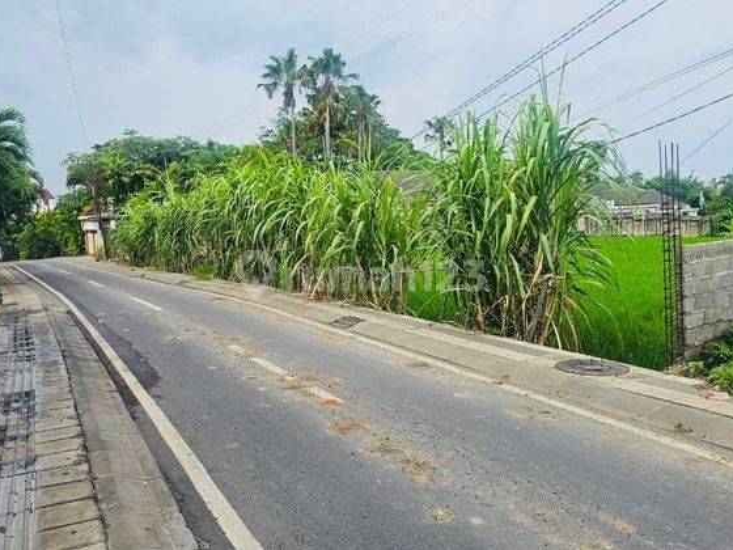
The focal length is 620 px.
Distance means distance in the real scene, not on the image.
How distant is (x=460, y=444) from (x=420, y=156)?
5015 millimetres

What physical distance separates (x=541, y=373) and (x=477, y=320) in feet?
6.81

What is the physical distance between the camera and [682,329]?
21.9 feet

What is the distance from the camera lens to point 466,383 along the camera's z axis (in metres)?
6.39

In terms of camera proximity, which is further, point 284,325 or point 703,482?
point 284,325

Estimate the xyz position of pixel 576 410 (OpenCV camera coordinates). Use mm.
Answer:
(1827, 1177, 5414)

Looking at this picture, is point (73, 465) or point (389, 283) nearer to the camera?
point (73, 465)

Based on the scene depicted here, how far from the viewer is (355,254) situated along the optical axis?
442 inches

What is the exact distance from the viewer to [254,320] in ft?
36.1

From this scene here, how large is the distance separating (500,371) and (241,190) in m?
10.8

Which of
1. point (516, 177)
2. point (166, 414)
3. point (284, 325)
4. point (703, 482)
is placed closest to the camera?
point (703, 482)

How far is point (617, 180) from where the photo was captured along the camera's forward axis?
718 cm

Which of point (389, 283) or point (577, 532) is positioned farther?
point (389, 283)

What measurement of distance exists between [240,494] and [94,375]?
12.8 ft

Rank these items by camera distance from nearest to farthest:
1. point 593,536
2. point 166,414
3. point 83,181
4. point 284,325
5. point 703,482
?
point 593,536 → point 703,482 → point 166,414 → point 284,325 → point 83,181

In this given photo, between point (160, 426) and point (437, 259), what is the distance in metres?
4.35

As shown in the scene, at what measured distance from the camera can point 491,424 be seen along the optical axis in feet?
16.8

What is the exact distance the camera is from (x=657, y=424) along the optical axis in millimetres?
4978

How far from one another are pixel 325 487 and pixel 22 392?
381 cm

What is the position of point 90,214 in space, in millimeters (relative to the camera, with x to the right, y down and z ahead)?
(-25539, -5651, 57233)

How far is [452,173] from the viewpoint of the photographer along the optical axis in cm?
814

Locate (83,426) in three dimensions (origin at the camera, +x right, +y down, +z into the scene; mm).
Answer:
(-2318, 1236, 5050)

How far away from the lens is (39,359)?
25.5 feet
